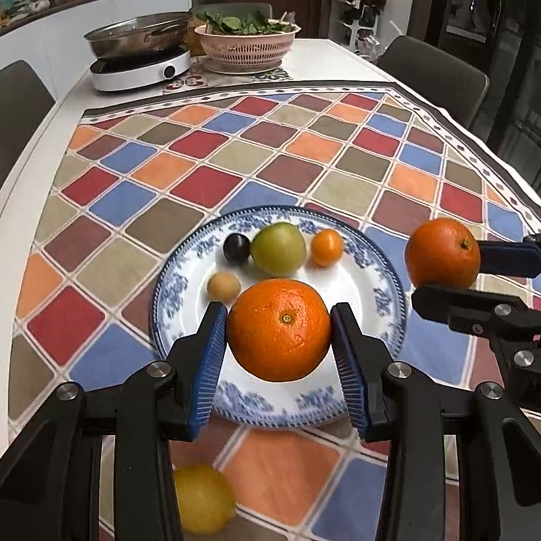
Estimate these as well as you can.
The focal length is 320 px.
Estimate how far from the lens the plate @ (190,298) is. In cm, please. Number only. 26.1
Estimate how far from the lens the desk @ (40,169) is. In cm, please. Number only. 40.1
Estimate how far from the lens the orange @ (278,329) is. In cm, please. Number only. 10.2
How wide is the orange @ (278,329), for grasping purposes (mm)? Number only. 37
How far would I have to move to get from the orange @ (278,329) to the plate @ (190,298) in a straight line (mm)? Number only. 178
